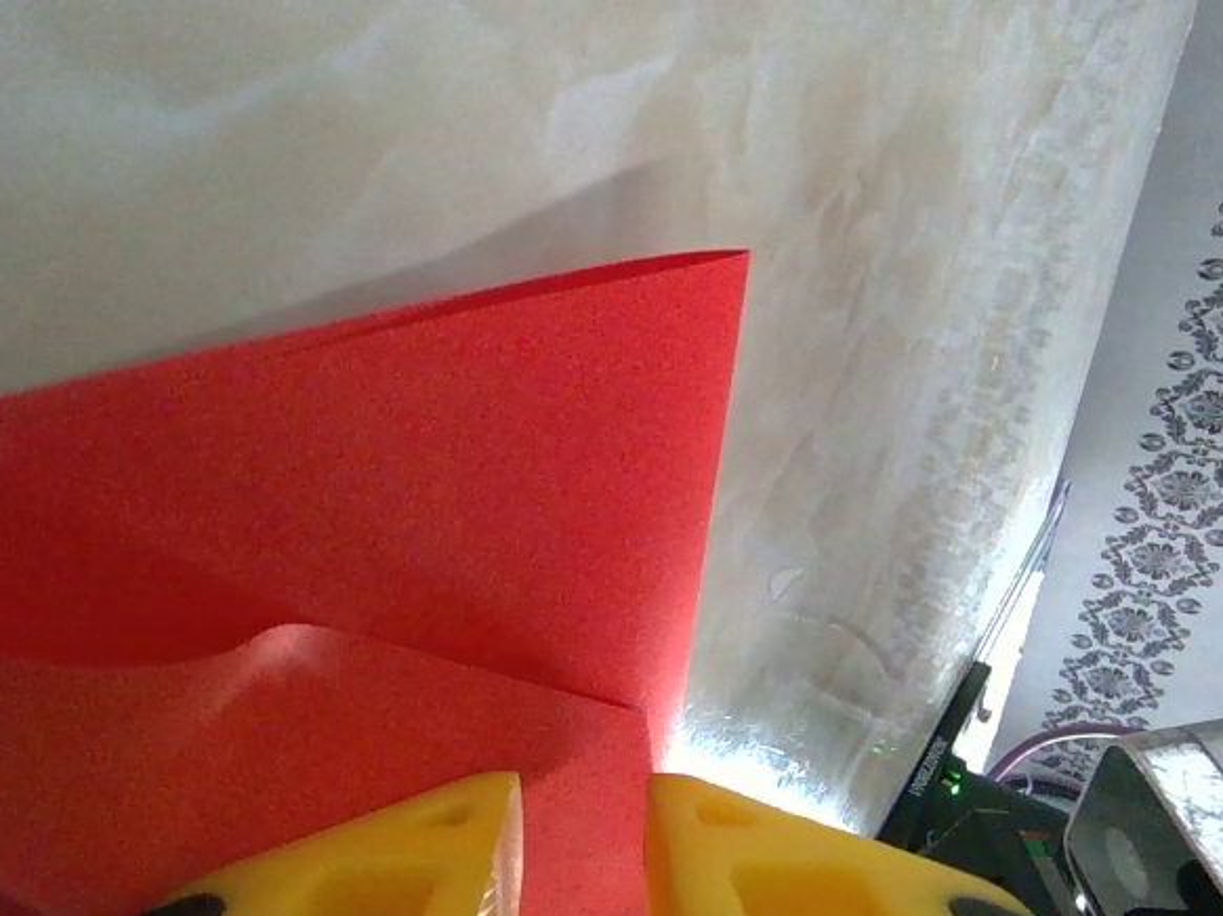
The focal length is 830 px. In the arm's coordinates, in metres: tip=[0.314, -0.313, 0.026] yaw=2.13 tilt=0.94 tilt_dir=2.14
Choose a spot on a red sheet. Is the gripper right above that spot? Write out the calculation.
Red sheet: pixel (469, 482)
Spot straight below the gripper: (544, 791)
Error right in the picture ≈ -0.007 m
Error up in the picture ≈ 0.042 m
Picture right, in the arm's axes = (cos(yaw), sin(yaw)) = (cos(2.13), sin(2.13)) = (-0.531, 0.848)
Picture up, in the arm's axes = (-sin(yaw), cos(yaw)) = (-0.848, -0.531)
Move = error right * picture right + error up * picture up = -0.007 * (-0.531, 0.848) + 0.042 * (-0.848, -0.531) = (-0.032, -0.028) m
Goal = tip + move = (0.314, -0.313) + (-0.032, -0.028) = (0.282, -0.341) m
Length of the move = sqrt((-0.032)^2 + (-0.028)^2) = 0.043 m
Lined up (within 0.02 m)? 0.043 >= 0.02, so no
